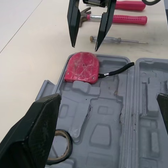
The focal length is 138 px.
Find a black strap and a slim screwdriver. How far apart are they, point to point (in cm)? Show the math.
Black strap: at (118, 71), depth: about 23.9 cm
Slim screwdriver: at (118, 39), depth: about 30.7 cm
Gap across the image: about 7.7 cm
Depth gap = 30.7 - 23.9 = 6.8 cm
Total distance = sqrt(gap across the image^2 + depth gap^2) = sqrt(7.7^2 + 6.8^2) = 10.3 cm
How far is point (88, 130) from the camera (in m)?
0.200
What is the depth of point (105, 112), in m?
0.216
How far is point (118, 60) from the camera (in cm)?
25.7
